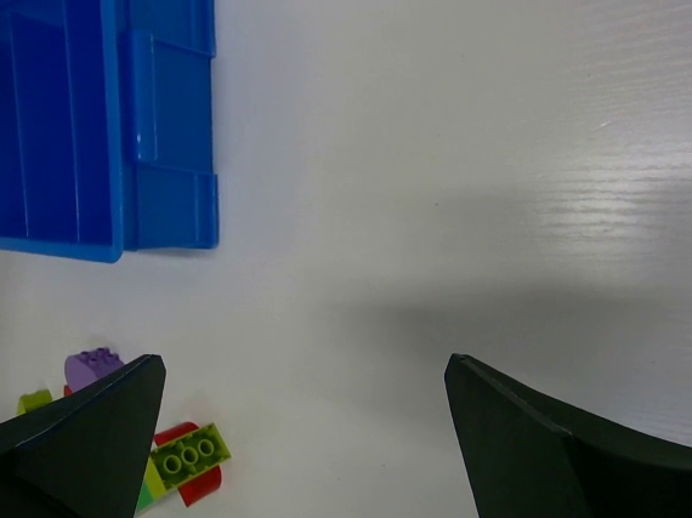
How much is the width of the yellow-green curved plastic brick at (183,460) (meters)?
0.03 meters
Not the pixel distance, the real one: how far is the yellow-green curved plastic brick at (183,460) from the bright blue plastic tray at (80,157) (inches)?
9 inches
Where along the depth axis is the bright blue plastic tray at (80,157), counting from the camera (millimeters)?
350 millimeters
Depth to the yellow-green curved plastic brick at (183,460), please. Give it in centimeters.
35 centimeters
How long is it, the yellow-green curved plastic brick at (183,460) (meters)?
0.06 meters
